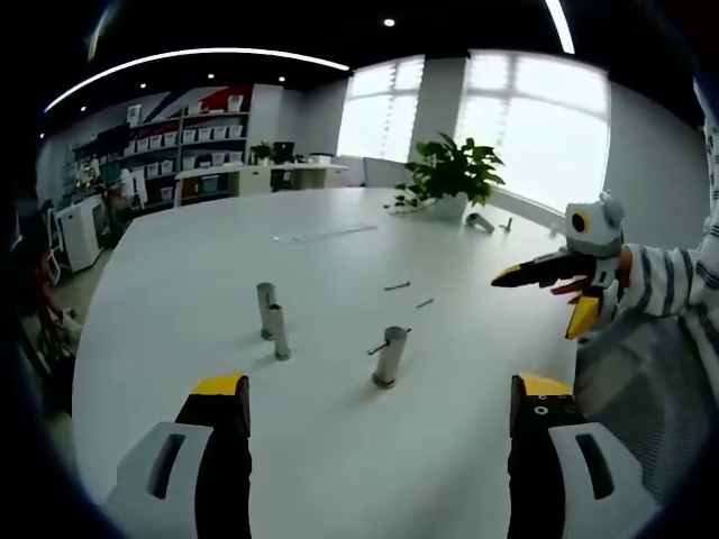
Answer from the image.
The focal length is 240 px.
In camera coordinates, pixel (302, 189) has a depth of 3.6 m.
The picture puts pixel (221, 179) at a depth of 3.8 m.
The camera depth at pixel (203, 267) is 0.4 m.
Relative to the camera, pixel (240, 136) is deeper than pixel (406, 473) by 3.7 m.
Out of pixel (210, 118) and pixel (363, 274), closest to the camera is pixel (363, 274).
Pixel (203, 267) and pixel (240, 136) are 5.2 m apart.
